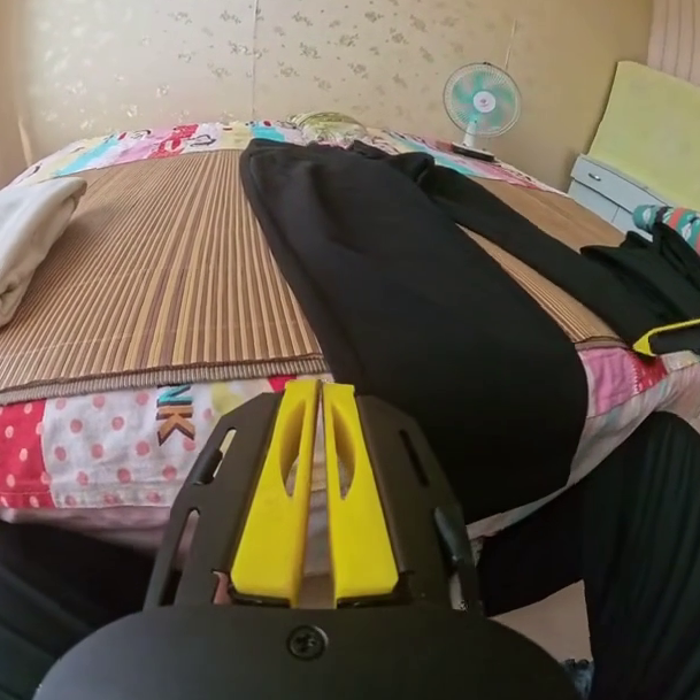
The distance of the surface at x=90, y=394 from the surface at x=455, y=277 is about 35.6 centimetres.
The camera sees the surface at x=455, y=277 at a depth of 34.6 centimetres.
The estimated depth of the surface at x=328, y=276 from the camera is 30.7 centimetres.
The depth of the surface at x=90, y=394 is 17.5 centimetres.
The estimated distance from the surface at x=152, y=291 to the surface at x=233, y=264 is 8.8 centimetres.
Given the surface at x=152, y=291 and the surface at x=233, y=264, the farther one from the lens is the surface at x=233, y=264.
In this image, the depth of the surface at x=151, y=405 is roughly 18.2 centimetres.
